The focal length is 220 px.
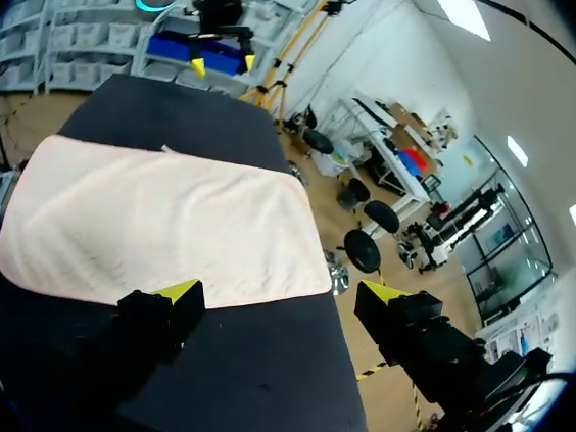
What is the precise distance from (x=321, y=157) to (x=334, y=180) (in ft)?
0.951

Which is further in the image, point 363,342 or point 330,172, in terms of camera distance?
point 330,172

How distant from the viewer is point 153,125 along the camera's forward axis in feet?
1.487

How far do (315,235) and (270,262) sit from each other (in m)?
0.154

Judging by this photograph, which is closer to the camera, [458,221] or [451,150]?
[458,221]

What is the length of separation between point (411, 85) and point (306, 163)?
1.777 meters

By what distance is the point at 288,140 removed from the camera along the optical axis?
7.267 feet

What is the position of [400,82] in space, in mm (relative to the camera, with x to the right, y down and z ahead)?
(1394, -1618, 1990)

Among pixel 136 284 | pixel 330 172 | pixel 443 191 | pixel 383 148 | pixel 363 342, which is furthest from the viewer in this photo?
pixel 443 191

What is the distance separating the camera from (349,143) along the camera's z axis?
7.768ft

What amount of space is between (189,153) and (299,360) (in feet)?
1.637

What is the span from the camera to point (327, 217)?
5.795 ft

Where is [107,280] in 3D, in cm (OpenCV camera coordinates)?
(-26.9, 9.9, 22.8)

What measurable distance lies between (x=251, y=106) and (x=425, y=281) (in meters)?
2.494

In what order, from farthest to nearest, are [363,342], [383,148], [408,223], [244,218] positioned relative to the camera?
[408,223]
[383,148]
[363,342]
[244,218]

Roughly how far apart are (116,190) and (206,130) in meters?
0.319

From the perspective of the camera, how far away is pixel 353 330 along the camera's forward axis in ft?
4.111

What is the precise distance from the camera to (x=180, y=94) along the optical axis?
1.919 ft

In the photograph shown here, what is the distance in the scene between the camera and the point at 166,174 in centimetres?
40.3

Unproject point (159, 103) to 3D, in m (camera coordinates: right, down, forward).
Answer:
(-0.391, -0.342, 0.508)

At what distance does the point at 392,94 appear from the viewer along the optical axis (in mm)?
2132

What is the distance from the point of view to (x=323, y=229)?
1647 mm
